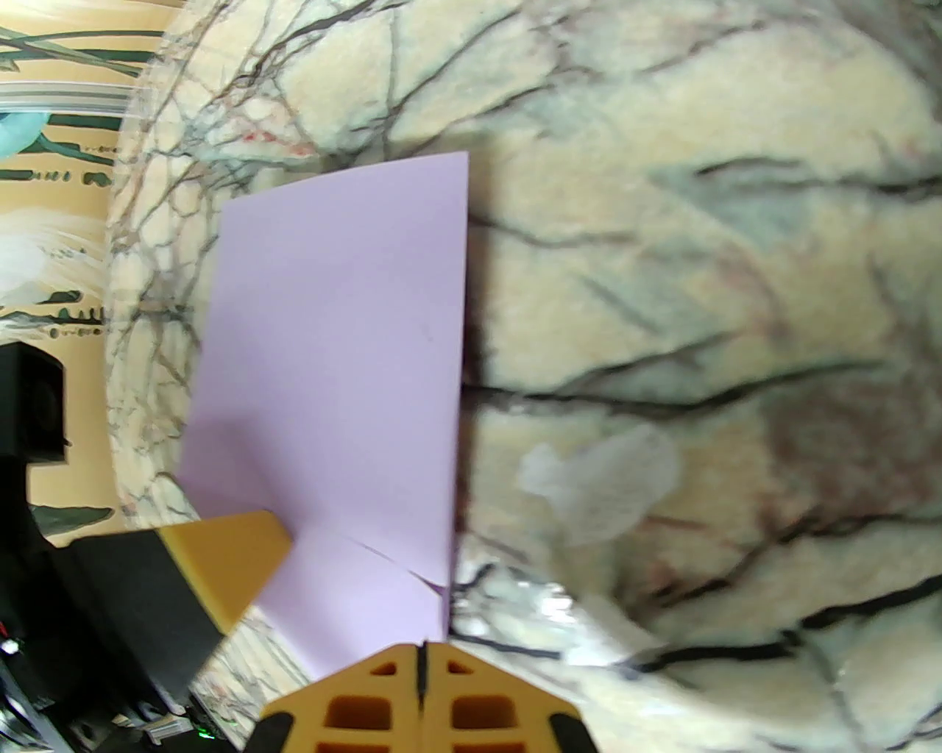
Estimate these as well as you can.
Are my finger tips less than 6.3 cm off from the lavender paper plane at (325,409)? no
